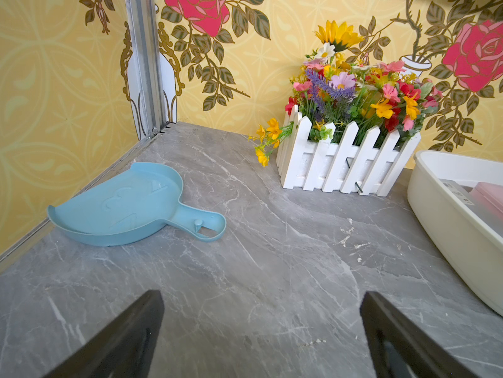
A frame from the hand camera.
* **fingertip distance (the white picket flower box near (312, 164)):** 271 mm
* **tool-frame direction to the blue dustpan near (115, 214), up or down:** down
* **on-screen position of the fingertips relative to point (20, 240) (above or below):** below
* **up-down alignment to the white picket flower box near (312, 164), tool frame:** 40 mm down
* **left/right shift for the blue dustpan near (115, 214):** 179 mm to the left
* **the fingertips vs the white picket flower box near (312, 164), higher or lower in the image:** lower
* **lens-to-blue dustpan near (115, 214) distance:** 264 mm
